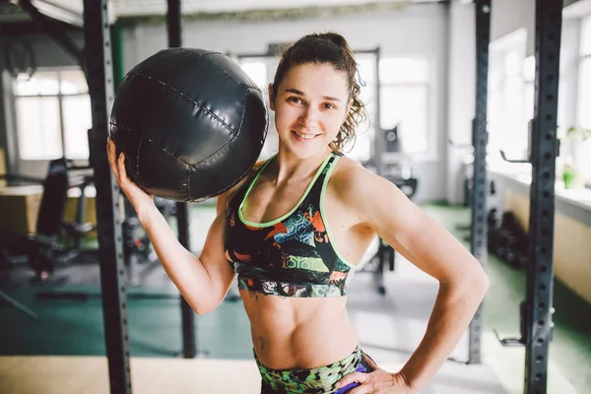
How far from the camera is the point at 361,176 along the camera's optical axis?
101 cm

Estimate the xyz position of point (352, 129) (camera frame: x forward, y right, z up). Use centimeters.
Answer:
(127, 15, 18)

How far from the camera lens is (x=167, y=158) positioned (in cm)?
100

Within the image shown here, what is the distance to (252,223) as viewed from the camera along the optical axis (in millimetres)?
1054

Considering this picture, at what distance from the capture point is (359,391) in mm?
1049

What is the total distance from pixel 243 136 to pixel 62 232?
4.29m

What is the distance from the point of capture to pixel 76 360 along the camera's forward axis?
8.78 feet

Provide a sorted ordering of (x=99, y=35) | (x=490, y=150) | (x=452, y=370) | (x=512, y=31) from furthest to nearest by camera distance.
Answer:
(x=490, y=150) > (x=512, y=31) > (x=452, y=370) > (x=99, y=35)

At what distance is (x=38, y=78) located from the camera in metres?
9.86

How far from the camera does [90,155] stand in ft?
5.81

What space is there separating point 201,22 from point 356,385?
900 centimetres

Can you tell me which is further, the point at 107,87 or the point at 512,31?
the point at 512,31

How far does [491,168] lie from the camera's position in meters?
6.61

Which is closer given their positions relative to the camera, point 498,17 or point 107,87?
point 107,87

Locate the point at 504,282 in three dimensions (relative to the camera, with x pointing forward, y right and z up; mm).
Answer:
(4363, 1960, -798)

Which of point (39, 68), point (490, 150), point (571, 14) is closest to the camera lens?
point (571, 14)

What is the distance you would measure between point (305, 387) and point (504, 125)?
7.70m

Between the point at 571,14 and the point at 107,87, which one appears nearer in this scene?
the point at 107,87

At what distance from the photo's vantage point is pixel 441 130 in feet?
29.2

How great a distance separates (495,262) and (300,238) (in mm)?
4557

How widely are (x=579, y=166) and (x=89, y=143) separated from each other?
4.56 m

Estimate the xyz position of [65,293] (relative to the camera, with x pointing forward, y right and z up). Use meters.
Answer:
(4.25, -2.10, -0.88)

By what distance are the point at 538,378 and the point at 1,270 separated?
5.28 m
